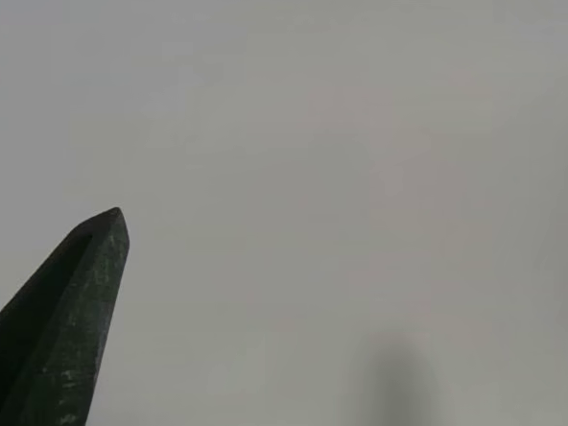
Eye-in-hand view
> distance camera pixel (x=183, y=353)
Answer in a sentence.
In this image, the depth of pixel (x=183, y=353) is roughly 20.3 centimetres.
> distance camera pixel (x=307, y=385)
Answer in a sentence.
In this image, the depth of pixel (x=307, y=385) is roughly 19.0 centimetres.
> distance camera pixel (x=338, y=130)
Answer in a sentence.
In this image, the depth of pixel (x=338, y=130) is roughly 25.8 centimetres.
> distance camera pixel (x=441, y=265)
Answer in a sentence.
In this image, the depth of pixel (x=441, y=265) is roughly 21.0 centimetres.
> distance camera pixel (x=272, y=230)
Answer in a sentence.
In this image, the depth of pixel (x=272, y=230) is roughly 23.0 centimetres.
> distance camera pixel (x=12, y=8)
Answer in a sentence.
In this image, the depth of pixel (x=12, y=8) is roughly 35.1 centimetres.
